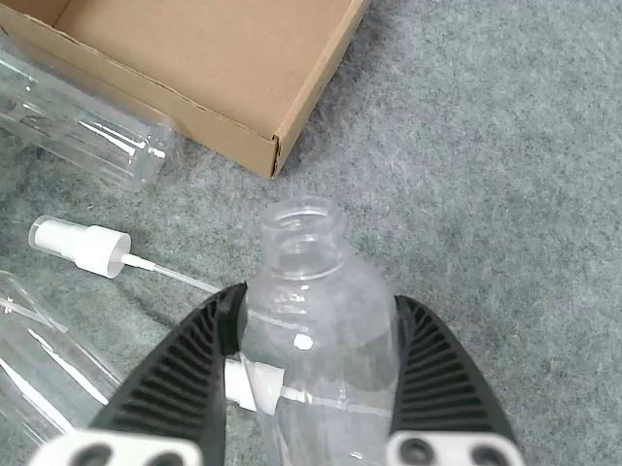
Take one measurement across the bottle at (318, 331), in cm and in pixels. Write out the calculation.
Actual size ≈ 4.5 cm
Endpoints: (239, 331), (396, 331)
Apparent size = 396 - 239 = 157 px
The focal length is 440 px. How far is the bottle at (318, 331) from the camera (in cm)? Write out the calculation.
Depth = focal length · actual size / apparent size = 440 · 4.5 / 157 = 12.6 cm
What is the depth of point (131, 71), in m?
0.197
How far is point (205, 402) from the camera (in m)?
0.092
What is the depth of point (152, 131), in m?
0.242
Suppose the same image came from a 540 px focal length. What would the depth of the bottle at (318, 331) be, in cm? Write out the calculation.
Depth = focal length · actual size / apparent size = 540 · 4.5 / 157 = 15.5 cm
